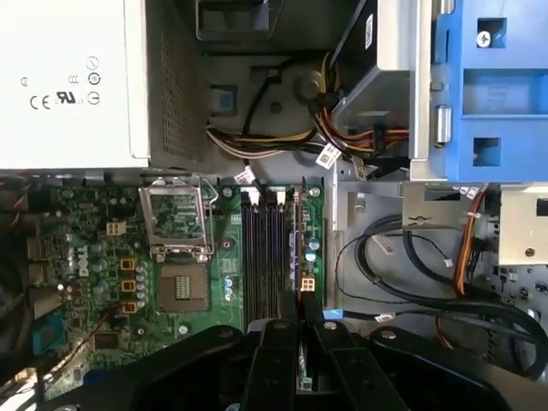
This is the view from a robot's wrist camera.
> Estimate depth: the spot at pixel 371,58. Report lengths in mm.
141 mm
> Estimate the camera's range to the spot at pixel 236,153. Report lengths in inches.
10.6 in
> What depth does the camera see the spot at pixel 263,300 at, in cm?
28.0 cm
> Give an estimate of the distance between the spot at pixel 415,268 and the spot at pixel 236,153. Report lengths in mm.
186 mm
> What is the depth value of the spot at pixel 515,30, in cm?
12.2 cm
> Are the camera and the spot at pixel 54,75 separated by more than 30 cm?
no
